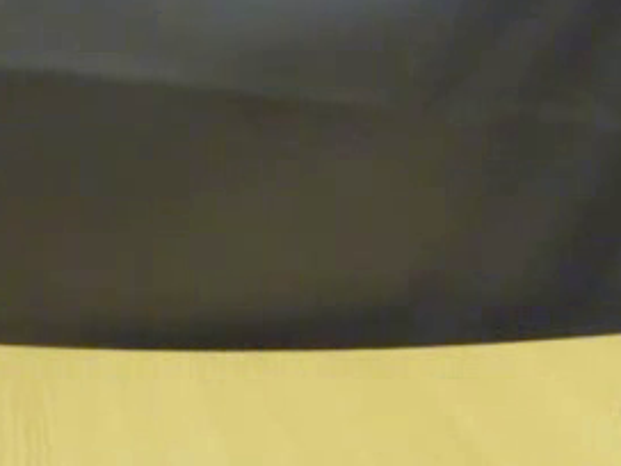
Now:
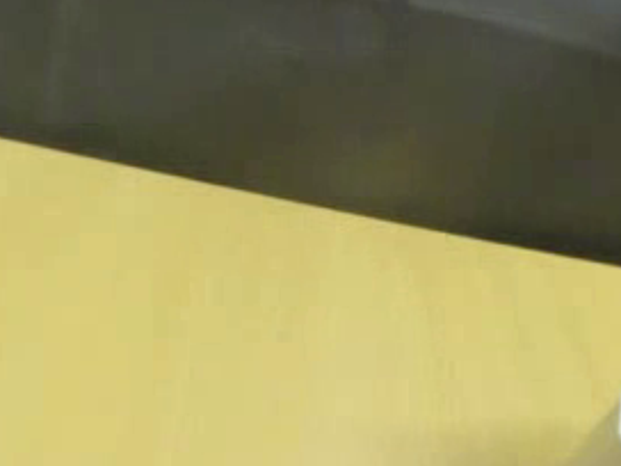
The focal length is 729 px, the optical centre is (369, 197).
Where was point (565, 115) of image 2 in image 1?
[191, 175]
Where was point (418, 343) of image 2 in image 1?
out of view
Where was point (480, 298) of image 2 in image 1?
[87, 450]
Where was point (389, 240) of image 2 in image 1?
out of view
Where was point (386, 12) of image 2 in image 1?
out of view
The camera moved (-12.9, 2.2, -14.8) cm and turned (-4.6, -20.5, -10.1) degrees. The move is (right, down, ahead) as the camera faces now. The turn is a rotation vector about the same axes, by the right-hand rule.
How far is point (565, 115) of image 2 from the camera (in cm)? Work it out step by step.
Same point in image 1: (191, 175)
Lens distortion: too large to triangulate
Depth ≈ 76.4 cm
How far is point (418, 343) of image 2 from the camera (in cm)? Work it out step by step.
Same point in image 1: out of view, so can't triangulate
Depth ≈ 48.4 cm
